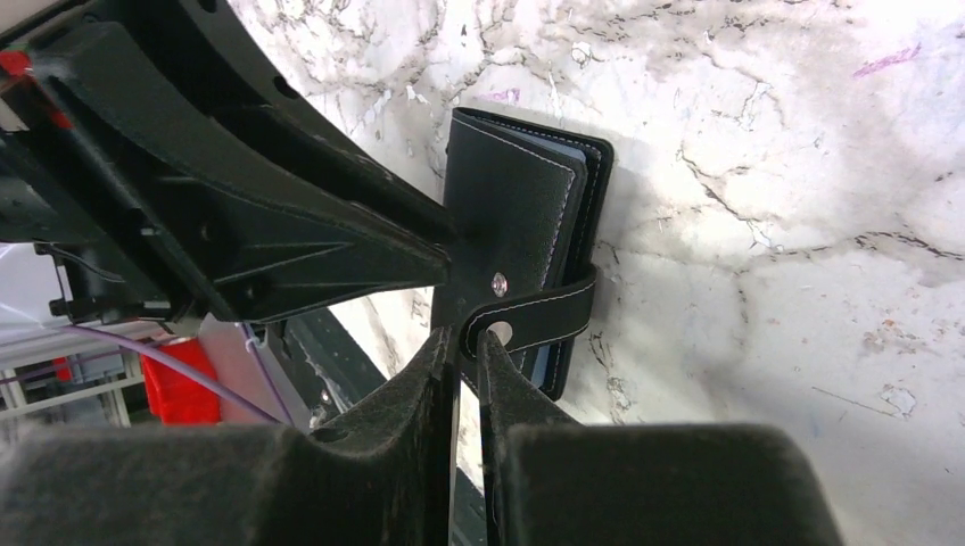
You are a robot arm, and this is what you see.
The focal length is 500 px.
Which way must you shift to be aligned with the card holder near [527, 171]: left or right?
Right
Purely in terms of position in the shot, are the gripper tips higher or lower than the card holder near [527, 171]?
Lower
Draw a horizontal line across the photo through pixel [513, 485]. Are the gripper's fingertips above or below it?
Above
